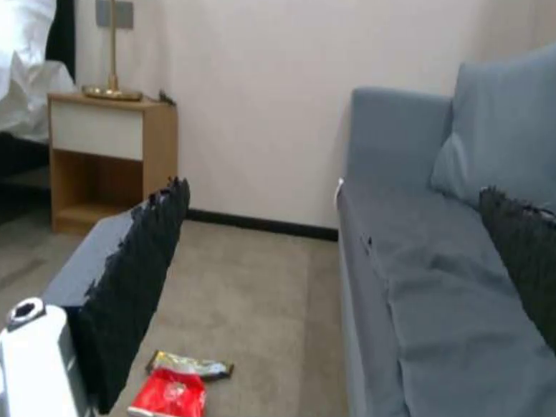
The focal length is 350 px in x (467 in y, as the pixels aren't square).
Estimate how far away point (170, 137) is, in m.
1.620
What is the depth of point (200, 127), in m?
1.705
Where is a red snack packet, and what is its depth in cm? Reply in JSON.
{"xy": [170, 398], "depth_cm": 77.5}
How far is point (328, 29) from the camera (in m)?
1.609
